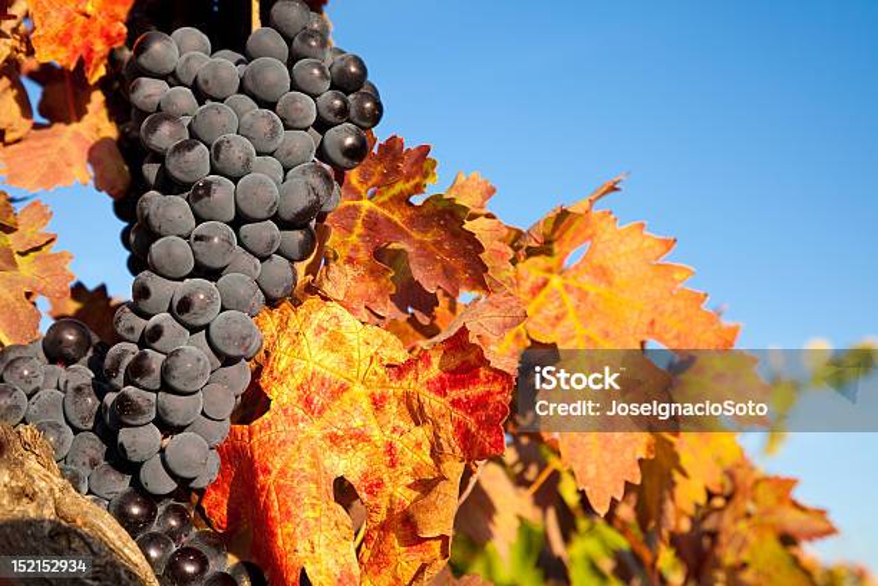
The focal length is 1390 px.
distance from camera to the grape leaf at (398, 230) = 494 mm
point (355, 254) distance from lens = 482 mm
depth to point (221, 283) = 438 mm
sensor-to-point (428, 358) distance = 449 mm
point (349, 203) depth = 491 mm
